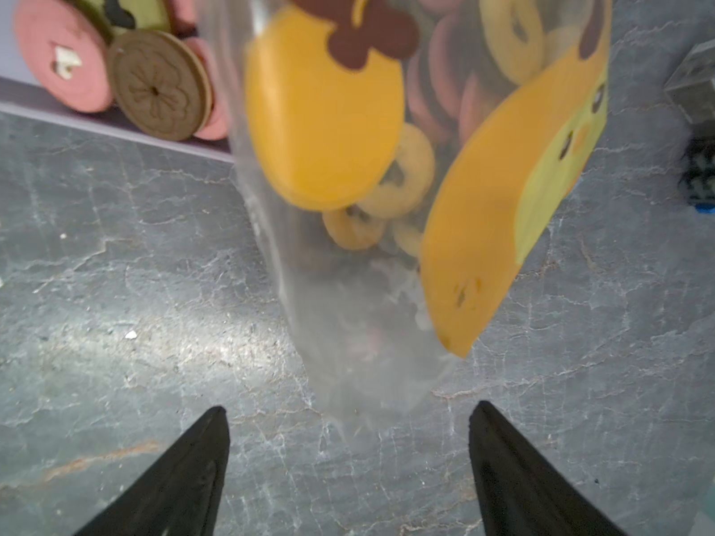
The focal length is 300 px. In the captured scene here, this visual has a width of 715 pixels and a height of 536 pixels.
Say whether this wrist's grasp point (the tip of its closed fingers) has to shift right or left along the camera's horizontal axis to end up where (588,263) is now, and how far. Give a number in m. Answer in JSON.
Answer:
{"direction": "right", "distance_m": 0.139}

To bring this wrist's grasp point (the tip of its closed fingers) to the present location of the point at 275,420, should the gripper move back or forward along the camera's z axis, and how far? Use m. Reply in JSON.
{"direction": "forward", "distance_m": 0.064}

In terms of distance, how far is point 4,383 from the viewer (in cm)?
12.7

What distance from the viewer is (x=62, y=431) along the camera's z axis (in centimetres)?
13.7

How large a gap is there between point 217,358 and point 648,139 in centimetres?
25.5

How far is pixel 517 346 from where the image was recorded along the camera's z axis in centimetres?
18.5

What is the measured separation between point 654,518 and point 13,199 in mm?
452

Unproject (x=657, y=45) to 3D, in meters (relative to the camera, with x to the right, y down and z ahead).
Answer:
(0.155, -0.107, 0.159)

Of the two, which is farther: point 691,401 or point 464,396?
point 691,401

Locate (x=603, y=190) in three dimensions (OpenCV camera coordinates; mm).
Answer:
(137, -40, 173)

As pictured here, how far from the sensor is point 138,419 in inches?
5.66

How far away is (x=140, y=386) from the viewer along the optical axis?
14.1 cm

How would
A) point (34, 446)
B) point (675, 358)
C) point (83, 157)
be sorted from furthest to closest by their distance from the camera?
point (675, 358)
point (34, 446)
point (83, 157)

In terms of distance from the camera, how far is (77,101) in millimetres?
97

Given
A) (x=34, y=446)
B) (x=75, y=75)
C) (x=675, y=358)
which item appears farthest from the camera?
(x=675, y=358)

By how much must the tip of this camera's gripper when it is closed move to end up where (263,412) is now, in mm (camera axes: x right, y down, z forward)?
(-46, 23, 61)

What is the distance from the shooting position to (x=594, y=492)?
0.762ft

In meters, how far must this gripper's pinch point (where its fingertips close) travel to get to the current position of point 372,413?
0.080

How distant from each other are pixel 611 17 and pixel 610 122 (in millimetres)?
46

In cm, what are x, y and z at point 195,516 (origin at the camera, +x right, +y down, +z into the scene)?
(-4.0, 5.7, 7.3)

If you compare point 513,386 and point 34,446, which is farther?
point 513,386

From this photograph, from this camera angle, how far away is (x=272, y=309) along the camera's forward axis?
146 millimetres

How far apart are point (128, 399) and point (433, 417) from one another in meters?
0.162

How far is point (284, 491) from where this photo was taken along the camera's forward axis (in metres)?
0.172

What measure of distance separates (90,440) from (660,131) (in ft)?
1.091

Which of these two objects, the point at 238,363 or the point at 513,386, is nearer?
the point at 238,363

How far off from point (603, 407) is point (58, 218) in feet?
1.060
